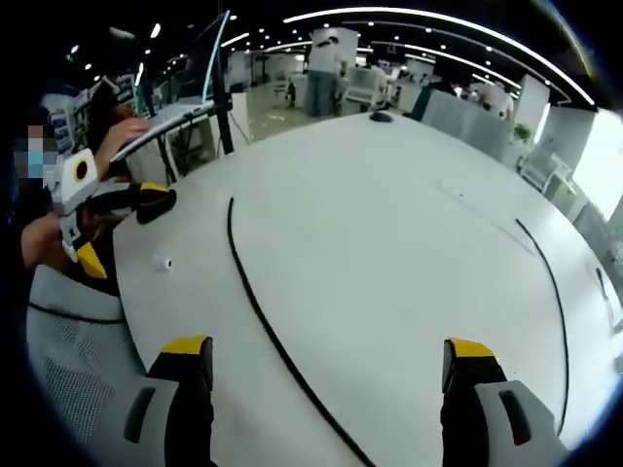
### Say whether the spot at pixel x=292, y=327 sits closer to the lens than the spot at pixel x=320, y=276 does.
yes

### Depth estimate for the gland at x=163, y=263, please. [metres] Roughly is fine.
approximately 0.24 m

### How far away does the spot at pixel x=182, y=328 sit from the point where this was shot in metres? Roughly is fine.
approximately 0.18 m

